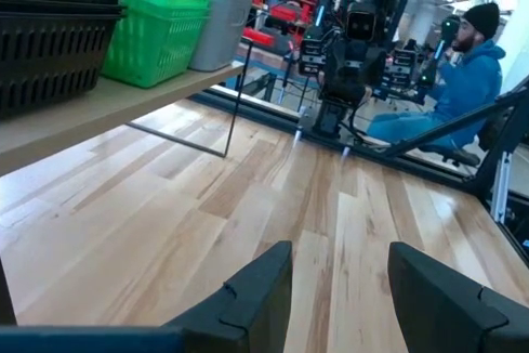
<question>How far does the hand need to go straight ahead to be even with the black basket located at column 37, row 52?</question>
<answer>0.084 m.</answer>
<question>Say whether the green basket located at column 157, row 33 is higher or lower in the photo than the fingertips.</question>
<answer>Higher.</answer>
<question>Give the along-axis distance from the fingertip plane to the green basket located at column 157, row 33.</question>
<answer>0.178 m.</answer>
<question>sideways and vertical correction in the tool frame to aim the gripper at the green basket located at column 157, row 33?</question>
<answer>0.124 m to the left; 0.081 m up.</answer>
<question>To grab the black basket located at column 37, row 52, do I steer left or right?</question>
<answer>Left.</answer>
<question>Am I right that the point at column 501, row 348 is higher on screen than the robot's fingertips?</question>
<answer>No.</answer>
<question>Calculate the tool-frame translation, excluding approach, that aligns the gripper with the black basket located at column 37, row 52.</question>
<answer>0.145 m to the left; 0.064 m up.</answer>
